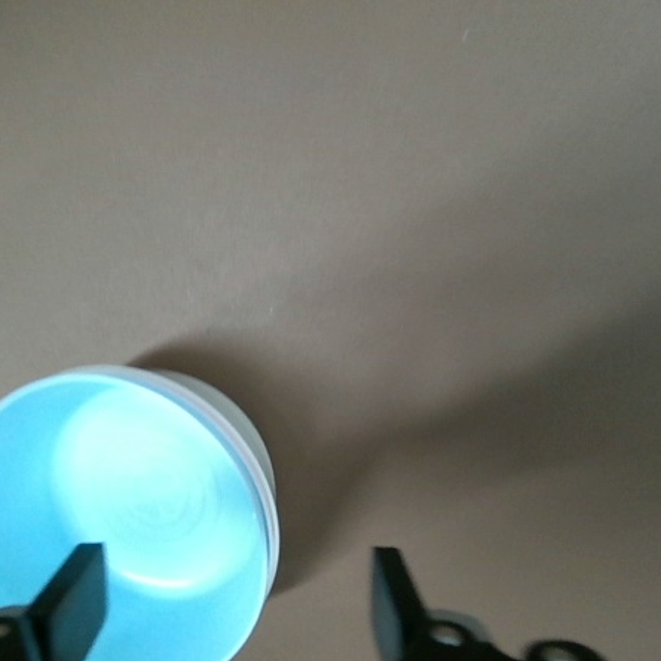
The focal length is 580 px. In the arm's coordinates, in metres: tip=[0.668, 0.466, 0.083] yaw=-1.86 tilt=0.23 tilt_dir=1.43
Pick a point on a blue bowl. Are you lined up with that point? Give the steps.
Blue bowl: pixel (138, 461)
Spot straight below the gripper: (274, 511)
Gap right in the picture ~ -0.062 m
Gap up in the picture ~ 0.008 m
Picture right, in the arm's axes = (cos(yaw), sin(yaw)) = (cos(-1.86), sin(-1.86)) = (-0.285, -0.958)
Picture up, in the arm's axes = (-sin(yaw), cos(yaw)) = (0.958, -0.285)
Move = gap right * picture right + gap up * picture up = -0.062 * (-0.285, -0.958) + 0.008 * (0.958, -0.285) = (0.025, 0.057) m
New position = tip + move = (0.668, 0.466) + (0.025, 0.057) = (0.693, 0.523) m
Length of the move = sqrt(0.025**2 + 0.057**2) = 0.062 m
Lined up (within 0.02 m)? 0.062 >= 0.02, so no
